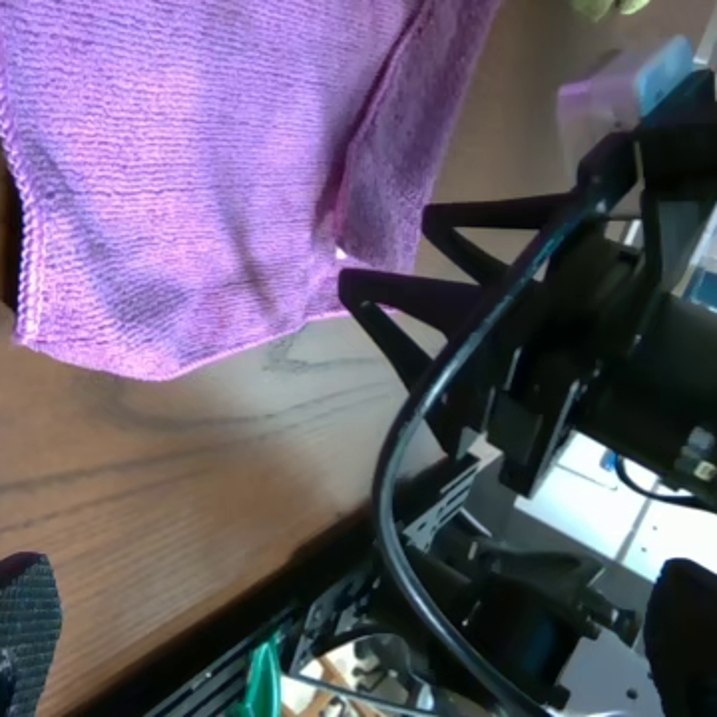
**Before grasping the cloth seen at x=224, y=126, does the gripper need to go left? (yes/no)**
yes

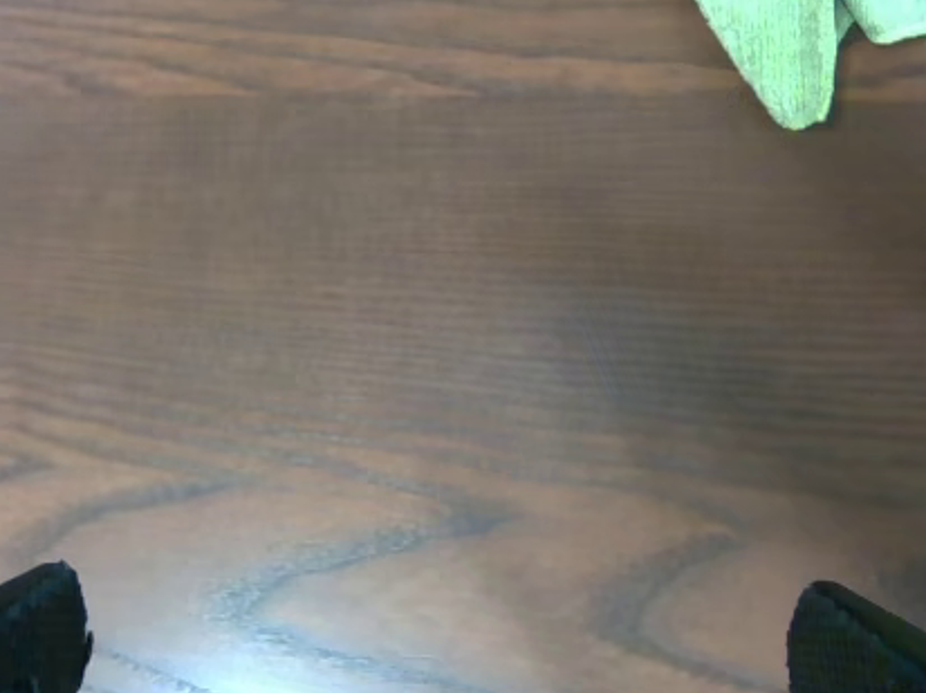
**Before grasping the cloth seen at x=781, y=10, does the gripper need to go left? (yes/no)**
no

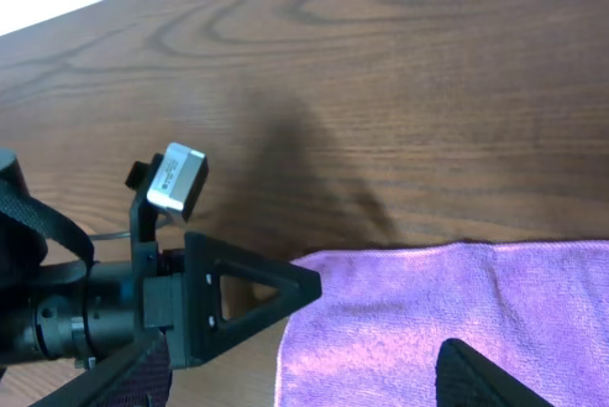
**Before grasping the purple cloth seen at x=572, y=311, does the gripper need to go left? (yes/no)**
no

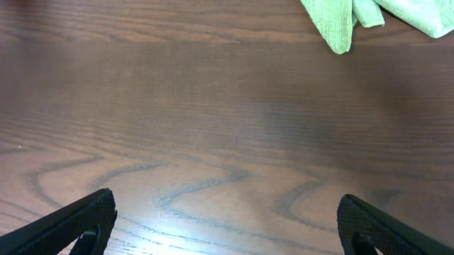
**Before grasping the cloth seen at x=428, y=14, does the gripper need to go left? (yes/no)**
no

